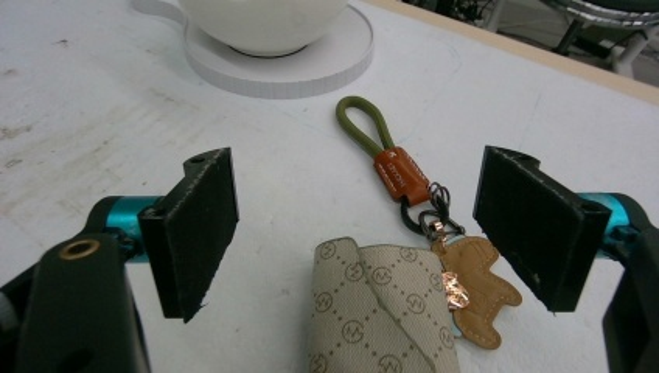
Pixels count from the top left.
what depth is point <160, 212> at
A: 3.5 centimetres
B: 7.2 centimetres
B
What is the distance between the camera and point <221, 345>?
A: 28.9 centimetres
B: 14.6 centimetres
B
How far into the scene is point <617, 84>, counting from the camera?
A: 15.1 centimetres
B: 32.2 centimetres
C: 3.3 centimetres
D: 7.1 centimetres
B
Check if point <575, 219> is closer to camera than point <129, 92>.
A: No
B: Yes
B
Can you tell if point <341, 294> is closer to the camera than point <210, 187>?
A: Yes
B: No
B
